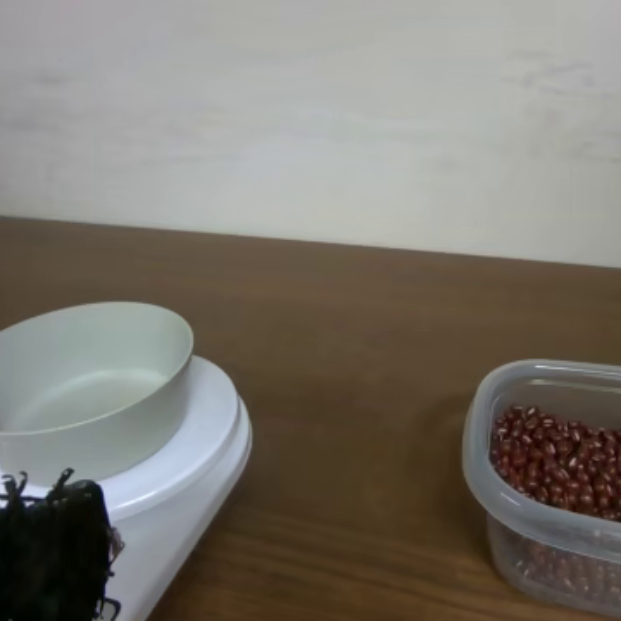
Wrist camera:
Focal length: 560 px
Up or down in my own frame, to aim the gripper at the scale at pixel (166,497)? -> down
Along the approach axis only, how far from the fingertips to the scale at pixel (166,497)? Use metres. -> 0.141 metres
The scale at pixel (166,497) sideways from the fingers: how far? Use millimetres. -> 109 millimetres left
